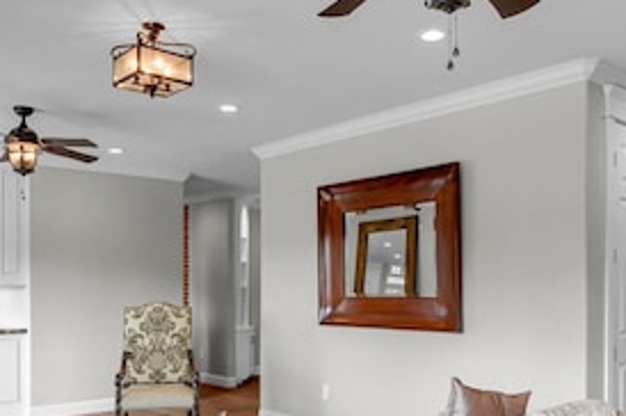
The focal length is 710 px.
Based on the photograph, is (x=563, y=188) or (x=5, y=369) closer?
(x=563, y=188)

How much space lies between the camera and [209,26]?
372cm

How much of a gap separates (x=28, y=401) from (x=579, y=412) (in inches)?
226

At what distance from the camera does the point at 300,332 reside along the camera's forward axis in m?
5.97

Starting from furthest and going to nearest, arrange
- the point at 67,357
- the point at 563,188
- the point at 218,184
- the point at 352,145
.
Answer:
the point at 218,184, the point at 67,357, the point at 352,145, the point at 563,188

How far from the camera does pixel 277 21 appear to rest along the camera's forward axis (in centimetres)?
367

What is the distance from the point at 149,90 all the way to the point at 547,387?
2835 millimetres

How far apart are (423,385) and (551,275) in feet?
4.10

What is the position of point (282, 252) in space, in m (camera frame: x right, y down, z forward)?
(-0.27, 0.41, 6.23)

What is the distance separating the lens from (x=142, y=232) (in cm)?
751

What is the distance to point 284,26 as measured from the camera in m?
3.73

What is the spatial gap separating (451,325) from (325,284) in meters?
1.28

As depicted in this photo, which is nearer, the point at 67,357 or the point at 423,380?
the point at 423,380

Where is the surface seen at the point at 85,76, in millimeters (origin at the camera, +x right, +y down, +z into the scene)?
(-1384, -771, 4522)

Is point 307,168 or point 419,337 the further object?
point 307,168

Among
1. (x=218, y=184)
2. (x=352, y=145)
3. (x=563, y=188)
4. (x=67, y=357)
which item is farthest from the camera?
(x=218, y=184)

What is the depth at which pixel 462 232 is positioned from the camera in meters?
4.79

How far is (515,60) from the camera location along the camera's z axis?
421 cm

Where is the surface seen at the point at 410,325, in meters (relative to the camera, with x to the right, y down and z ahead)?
(0.69, 0.85, 5.00)

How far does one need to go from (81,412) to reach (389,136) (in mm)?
4057

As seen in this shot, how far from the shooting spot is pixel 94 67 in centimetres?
434

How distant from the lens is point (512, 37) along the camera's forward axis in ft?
12.7

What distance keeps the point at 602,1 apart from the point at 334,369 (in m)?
3.34
